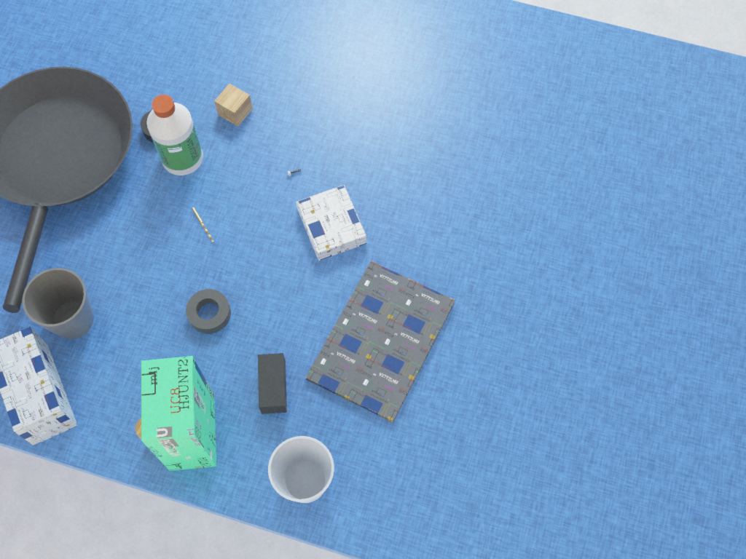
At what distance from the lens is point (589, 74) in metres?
1.54

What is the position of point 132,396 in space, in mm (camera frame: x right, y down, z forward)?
(-328, 160, 1339)

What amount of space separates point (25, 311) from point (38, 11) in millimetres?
569

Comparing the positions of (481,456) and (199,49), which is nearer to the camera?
(481,456)

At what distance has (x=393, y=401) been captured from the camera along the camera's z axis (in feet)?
4.34

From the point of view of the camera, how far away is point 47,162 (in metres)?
1.48

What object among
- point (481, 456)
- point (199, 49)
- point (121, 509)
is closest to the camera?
point (481, 456)

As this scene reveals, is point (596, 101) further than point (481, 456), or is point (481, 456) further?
point (596, 101)

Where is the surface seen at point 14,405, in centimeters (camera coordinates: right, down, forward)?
(-45.9, 16.1, 125.6)

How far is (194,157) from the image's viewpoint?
144.8 cm

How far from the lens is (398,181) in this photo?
1.47 metres

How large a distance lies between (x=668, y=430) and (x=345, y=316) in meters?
0.46

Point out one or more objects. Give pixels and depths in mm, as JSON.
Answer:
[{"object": "pan", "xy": [57, 148], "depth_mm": 1488}, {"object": "block", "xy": [272, 383], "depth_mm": 1309}]

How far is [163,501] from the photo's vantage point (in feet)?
6.62

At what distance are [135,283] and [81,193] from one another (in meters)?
0.17

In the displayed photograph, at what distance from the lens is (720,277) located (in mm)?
1400

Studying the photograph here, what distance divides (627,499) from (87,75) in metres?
1.00

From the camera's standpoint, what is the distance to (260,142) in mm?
1495
